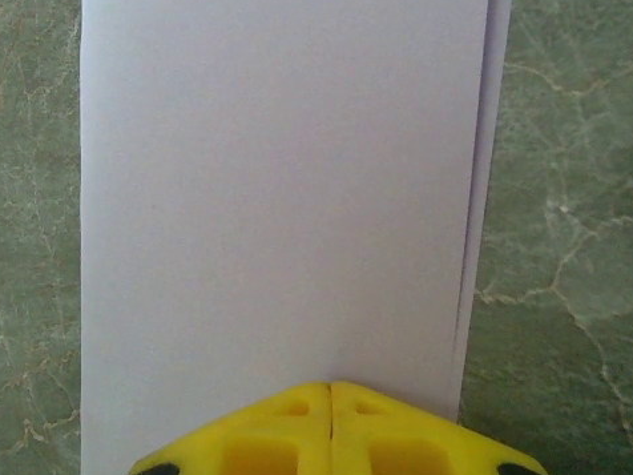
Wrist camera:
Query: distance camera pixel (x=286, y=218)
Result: 8 centimetres.
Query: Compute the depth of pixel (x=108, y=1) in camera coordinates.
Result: 10 centimetres.
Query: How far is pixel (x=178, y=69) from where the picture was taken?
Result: 9 centimetres.
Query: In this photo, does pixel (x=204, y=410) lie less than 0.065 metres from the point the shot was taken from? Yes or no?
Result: No.
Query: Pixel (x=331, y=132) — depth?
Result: 7 centimetres.
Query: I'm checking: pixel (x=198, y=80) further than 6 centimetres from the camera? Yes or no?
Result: Yes.
